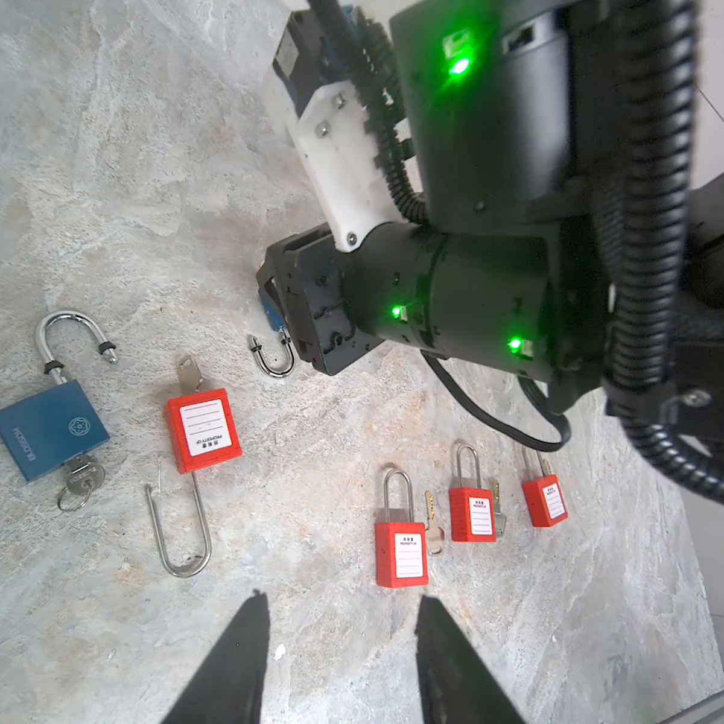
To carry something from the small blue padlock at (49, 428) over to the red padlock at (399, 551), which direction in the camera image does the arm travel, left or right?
right
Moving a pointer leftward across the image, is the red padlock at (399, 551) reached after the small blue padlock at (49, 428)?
no
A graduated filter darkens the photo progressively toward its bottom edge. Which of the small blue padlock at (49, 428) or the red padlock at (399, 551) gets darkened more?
the red padlock
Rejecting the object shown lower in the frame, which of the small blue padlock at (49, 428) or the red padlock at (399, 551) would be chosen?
the small blue padlock
